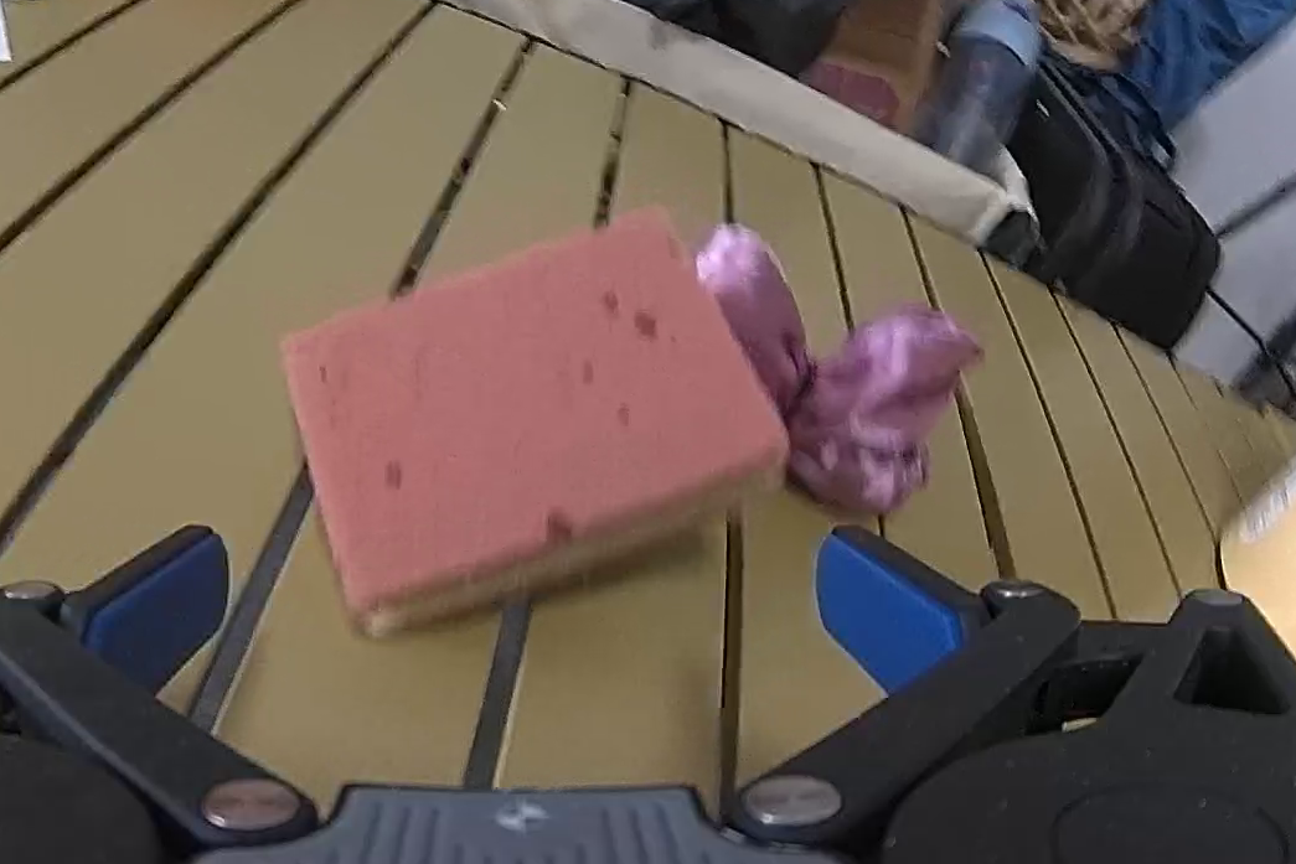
Query: Given a 20 centimeters finger opening, is the pink sponge narrow enough?
Result: yes
Query: To put the pink sponge where the crumpled purple cloth at 855,397 is, should it go right or left in the photo?
Result: right
